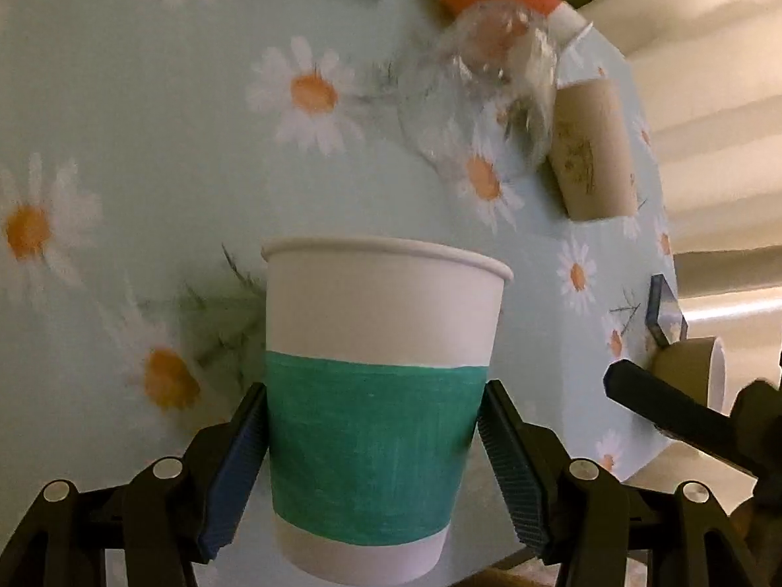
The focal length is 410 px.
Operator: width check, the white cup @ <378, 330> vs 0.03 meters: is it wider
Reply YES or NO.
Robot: YES
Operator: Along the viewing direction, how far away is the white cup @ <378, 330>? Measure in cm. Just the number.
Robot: 8.9
